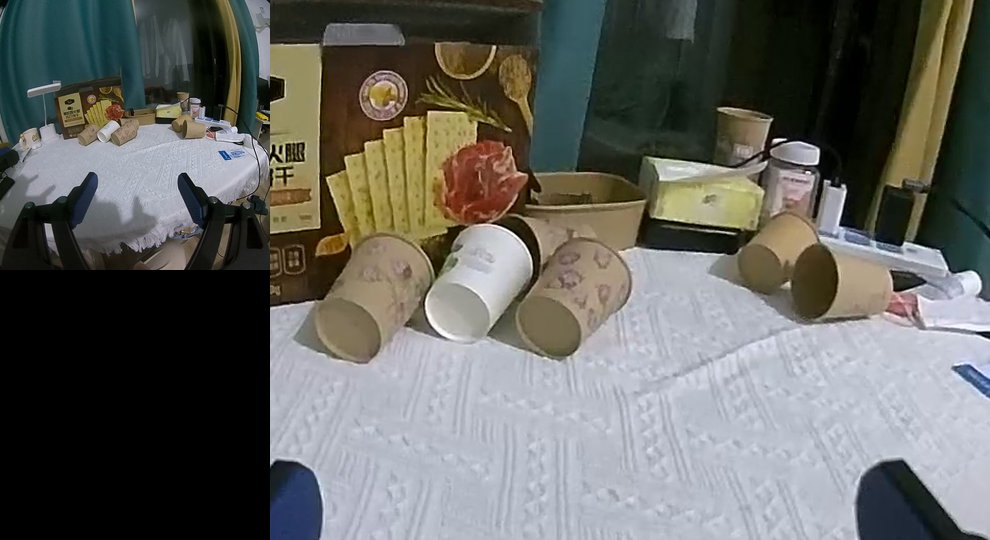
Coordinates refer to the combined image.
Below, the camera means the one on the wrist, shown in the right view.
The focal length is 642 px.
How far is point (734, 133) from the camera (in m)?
0.795
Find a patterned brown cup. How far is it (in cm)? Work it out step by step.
Location: (371, 295)
Edges: (339, 275), (406, 322)
Apparent size = sqrt((406 - 339)^2 + (322 - 275)^2) = 82 px
Actual size ≈ 5.9 cm
Distance from the camera = focal length * actual size / apparent size = 642 * 5.9 / 82 = 46.2 cm
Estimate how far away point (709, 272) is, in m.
0.669
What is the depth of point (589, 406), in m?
0.426
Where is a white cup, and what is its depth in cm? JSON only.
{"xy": [478, 281], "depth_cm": 47.1}
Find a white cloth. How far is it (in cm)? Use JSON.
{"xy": [595, 456], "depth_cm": 37.9}
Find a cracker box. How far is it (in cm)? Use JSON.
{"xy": [342, 153], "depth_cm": 47.9}
